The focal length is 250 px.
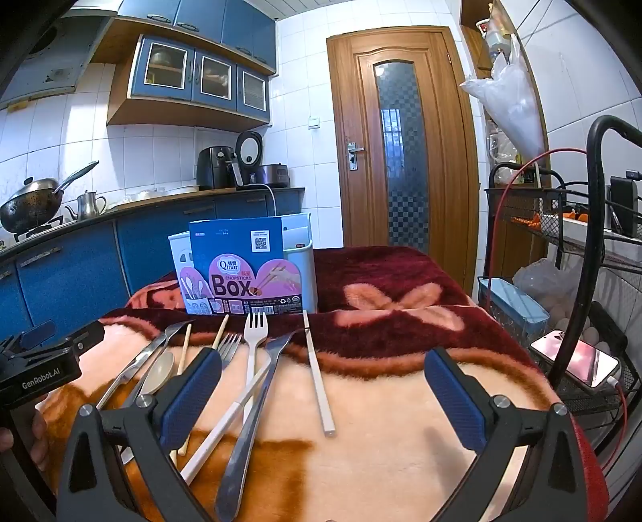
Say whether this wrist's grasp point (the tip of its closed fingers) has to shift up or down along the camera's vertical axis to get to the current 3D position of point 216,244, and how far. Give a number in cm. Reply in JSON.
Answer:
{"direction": "up", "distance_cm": 7.6}

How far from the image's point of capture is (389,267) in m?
0.419

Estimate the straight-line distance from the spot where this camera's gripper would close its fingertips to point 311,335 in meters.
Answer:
0.111

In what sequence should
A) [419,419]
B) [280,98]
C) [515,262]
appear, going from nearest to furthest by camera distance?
[419,419]
[515,262]
[280,98]

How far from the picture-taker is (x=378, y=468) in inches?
3.92

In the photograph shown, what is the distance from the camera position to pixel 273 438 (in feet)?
0.412

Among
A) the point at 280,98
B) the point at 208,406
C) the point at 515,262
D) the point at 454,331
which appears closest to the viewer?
the point at 208,406

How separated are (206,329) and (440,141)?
148.1 cm

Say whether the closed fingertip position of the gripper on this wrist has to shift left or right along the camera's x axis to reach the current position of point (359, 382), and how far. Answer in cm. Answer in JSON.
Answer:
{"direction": "right", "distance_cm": 2.7}

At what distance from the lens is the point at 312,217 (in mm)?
1646

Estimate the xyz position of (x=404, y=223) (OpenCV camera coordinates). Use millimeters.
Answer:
(502, -335, 1408)

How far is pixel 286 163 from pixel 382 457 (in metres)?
1.750

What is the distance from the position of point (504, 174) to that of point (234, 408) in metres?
1.285

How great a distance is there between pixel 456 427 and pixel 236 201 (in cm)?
117.0

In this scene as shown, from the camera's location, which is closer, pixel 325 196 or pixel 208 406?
pixel 208 406

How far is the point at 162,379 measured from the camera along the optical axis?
16.4 centimetres

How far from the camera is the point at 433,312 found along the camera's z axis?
0.256 m

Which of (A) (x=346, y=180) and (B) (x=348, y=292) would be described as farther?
(A) (x=346, y=180)

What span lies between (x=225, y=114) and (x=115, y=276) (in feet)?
3.766

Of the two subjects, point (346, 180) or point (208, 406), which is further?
point (346, 180)

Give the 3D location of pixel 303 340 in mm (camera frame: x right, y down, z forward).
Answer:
(-18, 59, 230)

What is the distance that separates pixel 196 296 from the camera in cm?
29.3

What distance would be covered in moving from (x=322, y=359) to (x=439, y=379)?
124 millimetres

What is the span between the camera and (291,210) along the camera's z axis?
5.021 ft

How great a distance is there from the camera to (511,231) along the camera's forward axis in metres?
0.753

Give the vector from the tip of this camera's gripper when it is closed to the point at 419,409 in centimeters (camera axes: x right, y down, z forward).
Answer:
(6.3, 4.9, 0.7)

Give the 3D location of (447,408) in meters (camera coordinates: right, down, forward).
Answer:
(0.050, 0.052, 0.079)
